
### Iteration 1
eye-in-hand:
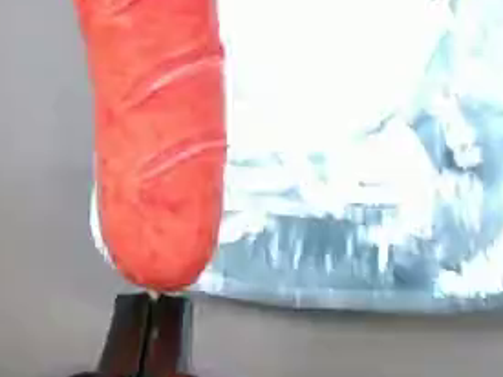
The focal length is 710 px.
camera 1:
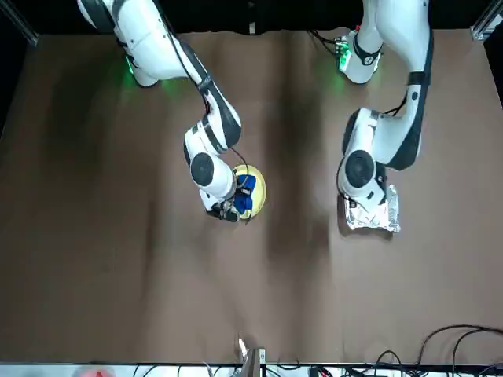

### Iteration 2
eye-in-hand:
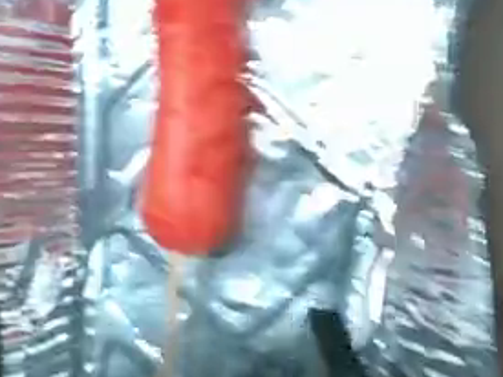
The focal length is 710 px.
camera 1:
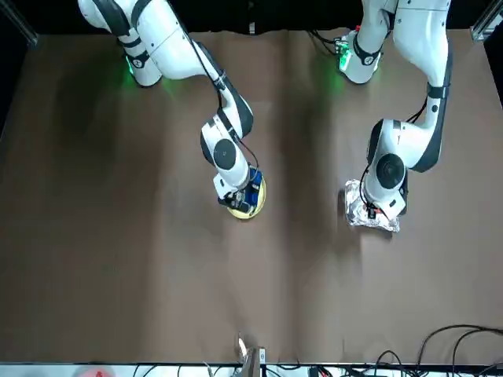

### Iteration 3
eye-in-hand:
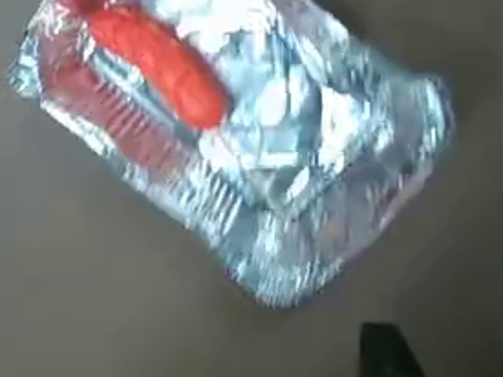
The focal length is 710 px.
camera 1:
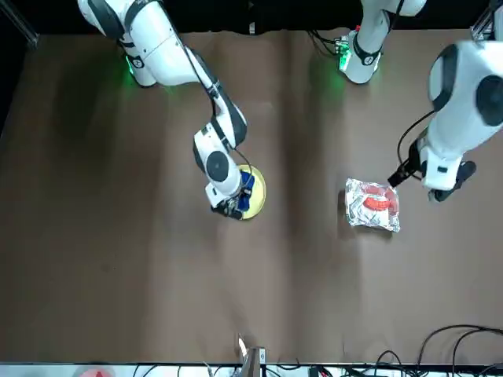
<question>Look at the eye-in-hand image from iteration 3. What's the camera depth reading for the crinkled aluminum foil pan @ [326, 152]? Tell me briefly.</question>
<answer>Around 0.427 m.</answer>
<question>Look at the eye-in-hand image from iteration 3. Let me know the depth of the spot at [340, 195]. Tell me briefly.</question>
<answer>Maybe 0.426 m.</answer>
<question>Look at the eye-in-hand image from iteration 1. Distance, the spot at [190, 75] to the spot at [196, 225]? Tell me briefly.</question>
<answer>My estimate is 0.027 m.</answer>
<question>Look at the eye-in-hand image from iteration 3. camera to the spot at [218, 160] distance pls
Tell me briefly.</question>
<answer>The camera is 0.435 m from the spot at [218, 160].</answer>
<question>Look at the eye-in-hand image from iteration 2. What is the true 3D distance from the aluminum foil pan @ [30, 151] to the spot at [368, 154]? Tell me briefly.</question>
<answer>About 0.103 m, straight-line.</answer>
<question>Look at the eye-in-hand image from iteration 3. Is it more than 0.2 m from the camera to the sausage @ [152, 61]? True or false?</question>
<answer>True.</answer>
